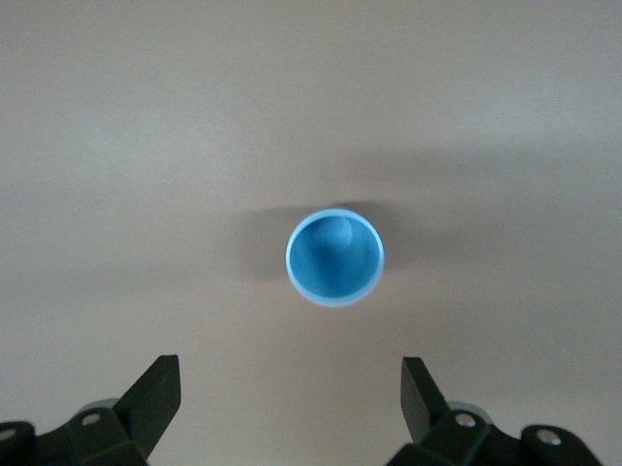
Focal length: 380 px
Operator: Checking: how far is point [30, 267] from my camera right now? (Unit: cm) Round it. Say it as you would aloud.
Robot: Forty centimetres.
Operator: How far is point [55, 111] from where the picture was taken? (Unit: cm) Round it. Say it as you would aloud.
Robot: Thirty-seven centimetres.
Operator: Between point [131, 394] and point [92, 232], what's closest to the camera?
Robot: Point [131, 394].
